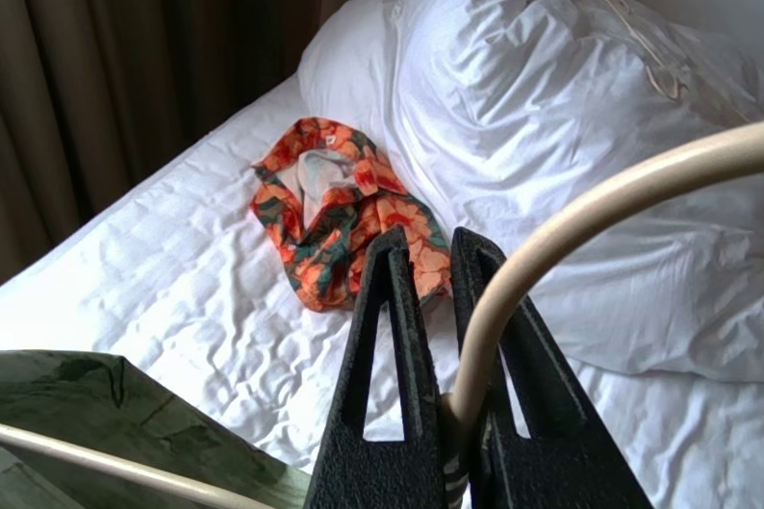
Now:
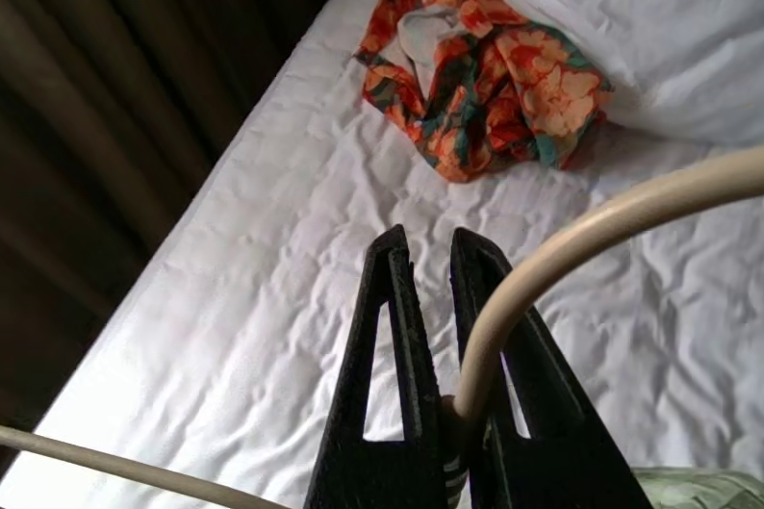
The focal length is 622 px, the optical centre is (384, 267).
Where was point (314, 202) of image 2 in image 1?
[175, 288]
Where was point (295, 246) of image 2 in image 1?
[145, 325]
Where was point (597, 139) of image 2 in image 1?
[436, 308]
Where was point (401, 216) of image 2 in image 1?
[254, 324]
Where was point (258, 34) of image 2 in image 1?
[168, 104]
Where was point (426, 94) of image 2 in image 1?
[307, 225]
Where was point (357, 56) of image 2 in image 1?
[256, 168]
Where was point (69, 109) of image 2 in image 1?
out of view
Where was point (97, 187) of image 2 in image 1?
out of view
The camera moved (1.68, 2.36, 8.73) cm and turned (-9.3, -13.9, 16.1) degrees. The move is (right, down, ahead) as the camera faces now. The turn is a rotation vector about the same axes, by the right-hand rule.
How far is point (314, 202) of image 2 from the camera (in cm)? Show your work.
Match in image 1: (175, 288)
Lens distortion: small
Corrected for the turn = (175, 288) rotated by (9.3, 13.9, -16.1) degrees = (331, 223)
Parallax in y = 223 − 202 = 21 px
Pixels from centre = 223 − 267 = -44 px
Depth = (focal length × move down − pixels from centre × move ahead) / parallax = (622 × 2.36 − (-44) × 8.73) / 21 = (1467.92 − (-384.12)) / 21 = 1852.04 / 21 = 88.2 cm
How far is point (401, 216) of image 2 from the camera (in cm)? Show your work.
Match in image 1: (254, 324)
Lens distortion: small
Corrected for the turn = (254, 324) rotated by (9.3, 13.9, -16.1) degrees = (412, 236)
Parallax in y = 236 − 216 = 20 px
Pixels from centre = 236 − 267 = -31 px
Depth = (focal length × move down − pixels from centre × move ahead) / parallax = (622 × 2.36 − (-31) × 8.73) / 20 = (1467.92 − (-270.63)) / 20 = 1738.55 / 20 = 86.9 cm
